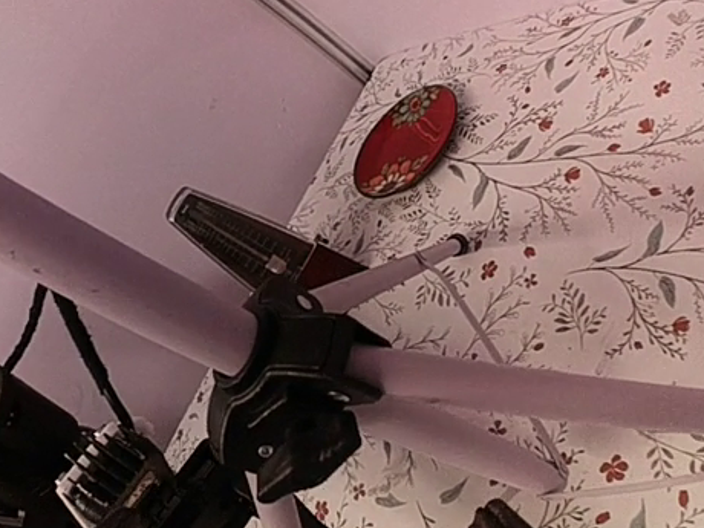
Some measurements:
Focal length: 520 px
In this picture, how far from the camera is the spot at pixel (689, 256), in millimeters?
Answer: 288 mm
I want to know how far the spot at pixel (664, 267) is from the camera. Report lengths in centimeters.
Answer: 30.0 cm
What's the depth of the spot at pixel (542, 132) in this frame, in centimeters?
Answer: 44.4 cm
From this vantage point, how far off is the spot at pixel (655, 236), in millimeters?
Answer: 314 mm
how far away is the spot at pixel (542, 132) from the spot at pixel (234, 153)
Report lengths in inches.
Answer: 18.6 in
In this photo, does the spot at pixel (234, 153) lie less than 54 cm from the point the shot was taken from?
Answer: no
